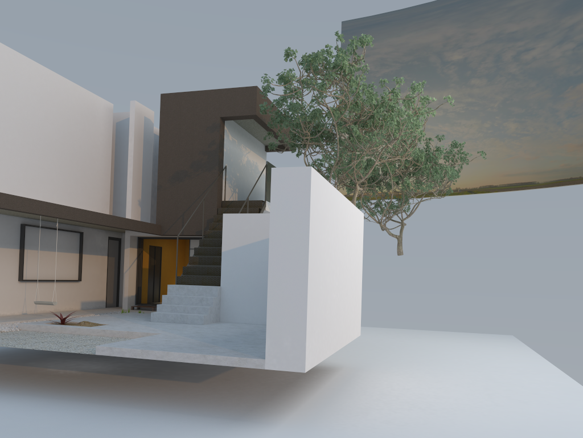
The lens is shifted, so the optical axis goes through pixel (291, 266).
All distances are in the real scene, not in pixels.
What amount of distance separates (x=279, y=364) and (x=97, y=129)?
10.6 metres

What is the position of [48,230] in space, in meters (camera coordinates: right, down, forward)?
(-5.83, -0.86, 12.05)

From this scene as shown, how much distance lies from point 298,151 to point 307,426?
892cm

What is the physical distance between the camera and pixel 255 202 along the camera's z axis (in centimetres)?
1282

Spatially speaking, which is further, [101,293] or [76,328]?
[101,293]

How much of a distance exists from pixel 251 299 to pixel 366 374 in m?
2.74

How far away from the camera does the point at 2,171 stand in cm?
1078

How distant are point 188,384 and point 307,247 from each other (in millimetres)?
3432

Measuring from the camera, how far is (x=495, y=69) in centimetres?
2104

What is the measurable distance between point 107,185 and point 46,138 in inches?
94.9

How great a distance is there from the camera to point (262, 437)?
537cm

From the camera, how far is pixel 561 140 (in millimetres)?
19162

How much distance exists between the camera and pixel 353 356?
1128 centimetres

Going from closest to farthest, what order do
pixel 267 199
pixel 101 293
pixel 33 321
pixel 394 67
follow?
pixel 33 321 → pixel 267 199 → pixel 101 293 → pixel 394 67

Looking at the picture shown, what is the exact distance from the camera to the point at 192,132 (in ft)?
43.0

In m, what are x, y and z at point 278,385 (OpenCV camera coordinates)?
(-0.21, 1.89, 7.97)

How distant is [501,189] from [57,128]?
16654mm

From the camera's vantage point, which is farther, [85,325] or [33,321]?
[33,321]

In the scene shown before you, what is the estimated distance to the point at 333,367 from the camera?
32.0 feet

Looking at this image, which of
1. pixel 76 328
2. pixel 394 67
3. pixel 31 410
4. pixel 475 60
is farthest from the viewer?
pixel 394 67

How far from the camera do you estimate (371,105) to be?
11.5 m

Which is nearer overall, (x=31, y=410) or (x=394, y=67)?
(x=31, y=410)

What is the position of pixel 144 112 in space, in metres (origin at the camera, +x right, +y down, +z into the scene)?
(-4.22, -4.41, 14.41)
